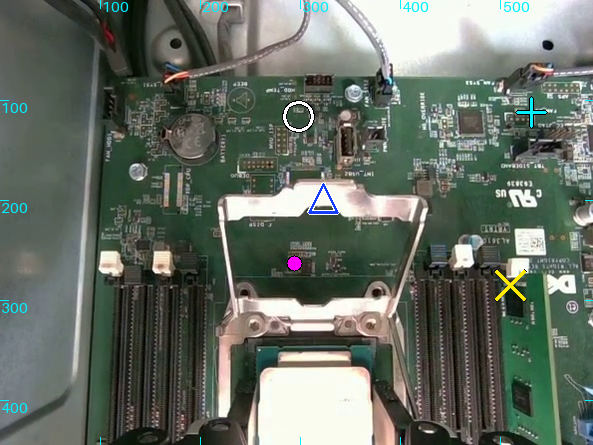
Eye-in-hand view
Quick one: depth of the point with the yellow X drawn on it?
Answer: Approx. 153 millimetres
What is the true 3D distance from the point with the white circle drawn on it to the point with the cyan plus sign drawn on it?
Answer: Approx. 105 millimetres
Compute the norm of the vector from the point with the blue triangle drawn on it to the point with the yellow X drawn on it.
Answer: Approx. 90 millimetres
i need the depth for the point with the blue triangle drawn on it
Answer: Approx. 113 millimetres
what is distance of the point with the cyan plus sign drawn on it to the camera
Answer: Approx. 179 millimetres
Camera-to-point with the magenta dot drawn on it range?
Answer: Approx. 166 millimetres
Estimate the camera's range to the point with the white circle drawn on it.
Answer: Approx. 176 millimetres
